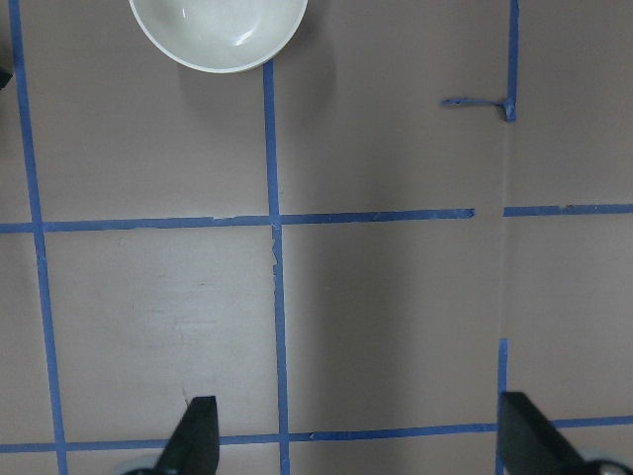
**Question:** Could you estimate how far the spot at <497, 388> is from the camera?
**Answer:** 50.6 centimeters

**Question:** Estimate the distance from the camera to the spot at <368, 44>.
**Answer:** 45.5 centimeters

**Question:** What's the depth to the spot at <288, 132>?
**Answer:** 46.3 centimeters

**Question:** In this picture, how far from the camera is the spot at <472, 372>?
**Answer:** 50.3 centimeters

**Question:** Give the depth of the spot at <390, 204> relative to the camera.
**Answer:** 47.5 centimeters

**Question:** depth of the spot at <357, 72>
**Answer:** 45.8 centimeters

